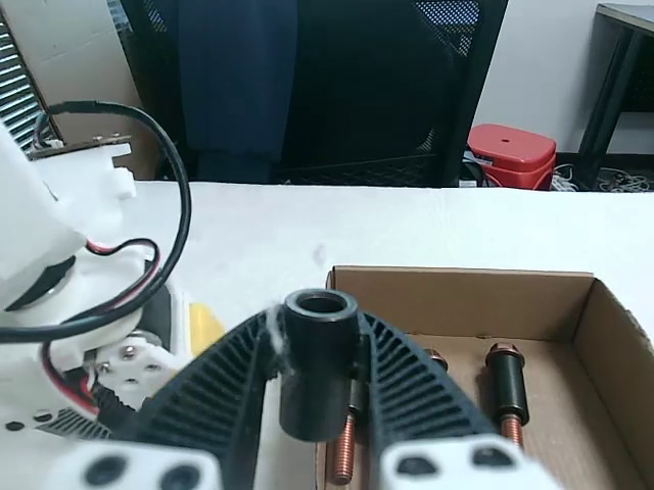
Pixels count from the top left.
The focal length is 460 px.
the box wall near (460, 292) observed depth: 26 cm.
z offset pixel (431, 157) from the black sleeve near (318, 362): 51 cm.
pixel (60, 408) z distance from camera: 15 cm.
